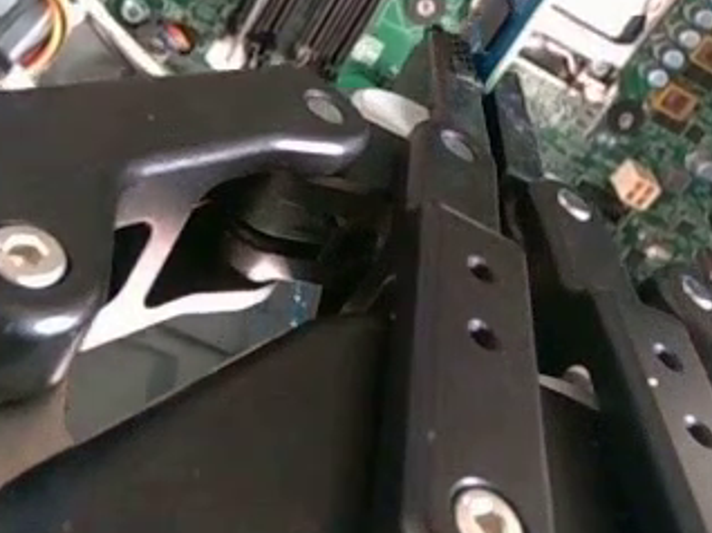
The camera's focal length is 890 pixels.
Operator: I'd like to know which is nearer the camera: the spot at [563, 193] or the spot at [686, 41]. Tell me briefly.
Robot: Looks like the spot at [563, 193].
Operator: I'd like to know which is nearer the camera: the spot at [672, 175] or the spot at [256, 245]. Tell me briefly.
Robot: Looks like the spot at [256, 245].
Operator: I'd like to know which is nearer the camera: the spot at [368, 86] or the spot at [178, 99]. Tell me briefly.
Robot: Looks like the spot at [178, 99].
Operator: From the camera's point of view, is the spot at [489, 50] more than 0.34 meters away? Answer yes or no.
Robot: No.
